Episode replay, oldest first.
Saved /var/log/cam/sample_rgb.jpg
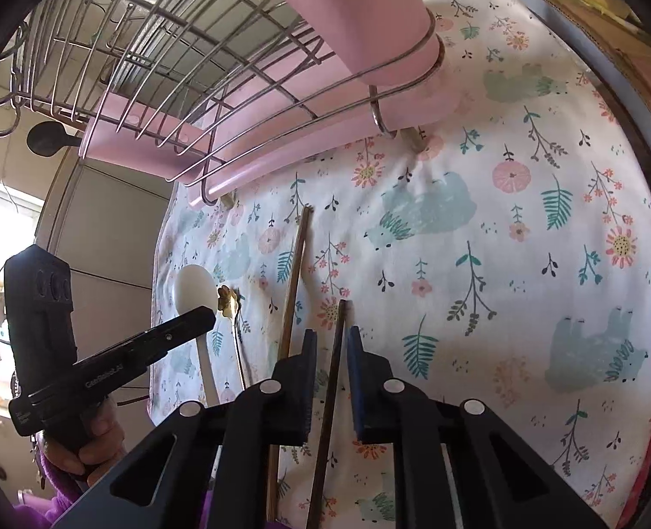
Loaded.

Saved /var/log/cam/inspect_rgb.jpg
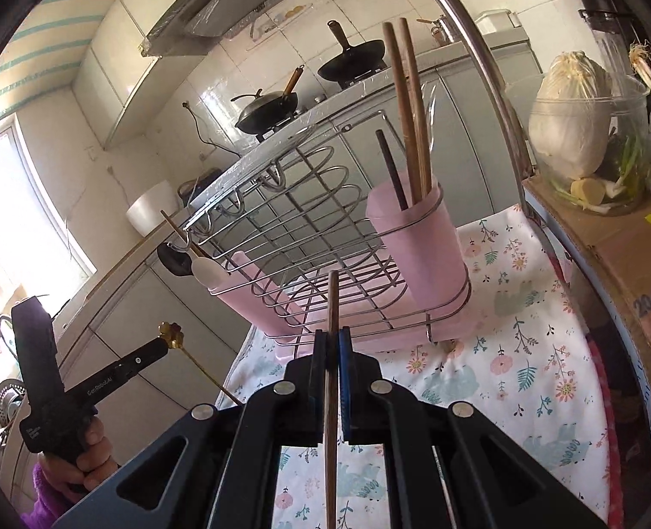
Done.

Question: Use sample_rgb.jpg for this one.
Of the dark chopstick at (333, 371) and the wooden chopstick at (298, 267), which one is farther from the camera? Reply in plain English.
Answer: That's the wooden chopstick.

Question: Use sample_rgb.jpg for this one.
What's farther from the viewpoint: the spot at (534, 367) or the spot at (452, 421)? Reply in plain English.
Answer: That would be the spot at (534, 367).

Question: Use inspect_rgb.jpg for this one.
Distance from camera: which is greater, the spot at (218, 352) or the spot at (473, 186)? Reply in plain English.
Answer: It's the spot at (218, 352).

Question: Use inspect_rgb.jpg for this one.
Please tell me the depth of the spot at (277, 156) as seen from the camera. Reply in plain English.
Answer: Its depth is about 16 cm.

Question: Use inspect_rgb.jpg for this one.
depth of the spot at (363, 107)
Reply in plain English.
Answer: That's 73 cm.

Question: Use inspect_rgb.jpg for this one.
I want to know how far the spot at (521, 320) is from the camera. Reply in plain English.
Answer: 21 cm, roughly.

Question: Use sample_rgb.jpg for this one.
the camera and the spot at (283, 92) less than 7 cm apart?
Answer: No

